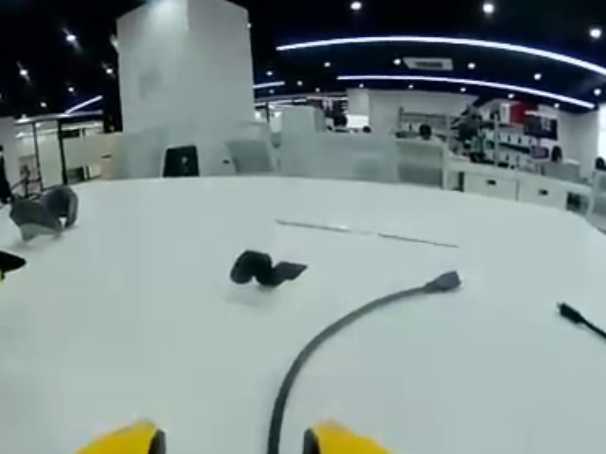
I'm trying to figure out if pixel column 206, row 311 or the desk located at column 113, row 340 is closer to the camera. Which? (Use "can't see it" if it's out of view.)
desk located at column 113, row 340
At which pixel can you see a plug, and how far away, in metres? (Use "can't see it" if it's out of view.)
column 445, row 281, 0.321 meters
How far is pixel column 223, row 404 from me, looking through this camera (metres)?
0.169
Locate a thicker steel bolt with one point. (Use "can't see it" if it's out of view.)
can't see it
